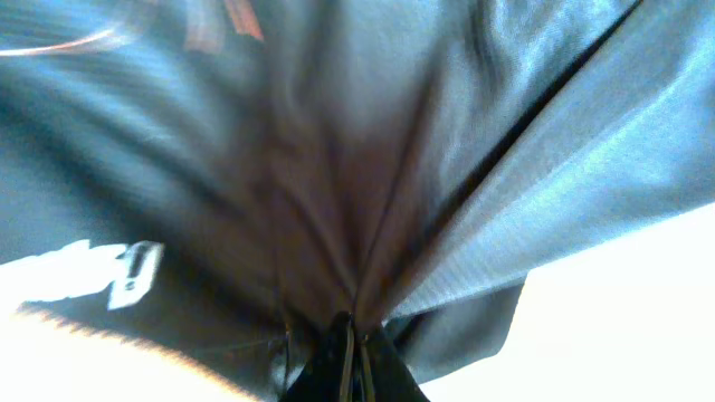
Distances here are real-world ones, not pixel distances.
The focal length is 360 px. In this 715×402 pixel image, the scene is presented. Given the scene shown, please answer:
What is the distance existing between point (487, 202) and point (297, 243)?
6.2 cm

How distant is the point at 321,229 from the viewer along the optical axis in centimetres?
11.5

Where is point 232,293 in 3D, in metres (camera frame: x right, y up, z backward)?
(-0.040, -0.029, -0.116)

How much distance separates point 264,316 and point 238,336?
11 mm

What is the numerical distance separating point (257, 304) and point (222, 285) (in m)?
0.013

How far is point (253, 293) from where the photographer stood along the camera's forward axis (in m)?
0.116

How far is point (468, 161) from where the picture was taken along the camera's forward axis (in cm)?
11.2

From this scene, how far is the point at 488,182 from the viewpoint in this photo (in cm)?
11.3

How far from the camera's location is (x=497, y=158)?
11.2 centimetres

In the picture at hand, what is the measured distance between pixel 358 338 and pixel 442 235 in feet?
0.163

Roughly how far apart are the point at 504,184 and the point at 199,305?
104 mm

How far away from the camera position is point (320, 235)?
0.115 metres

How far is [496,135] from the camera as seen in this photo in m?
0.111

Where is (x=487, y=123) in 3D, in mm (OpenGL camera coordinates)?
(39, 24, -110)

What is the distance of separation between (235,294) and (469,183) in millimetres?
82

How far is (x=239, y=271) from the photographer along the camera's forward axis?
0.116 m

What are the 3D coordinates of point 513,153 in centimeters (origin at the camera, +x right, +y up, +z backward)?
(4.8, 1.5, -11.2)

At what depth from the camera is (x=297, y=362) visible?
11.7 centimetres

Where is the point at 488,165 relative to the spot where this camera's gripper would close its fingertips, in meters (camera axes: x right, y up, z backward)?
(0.041, 0.045, -0.017)
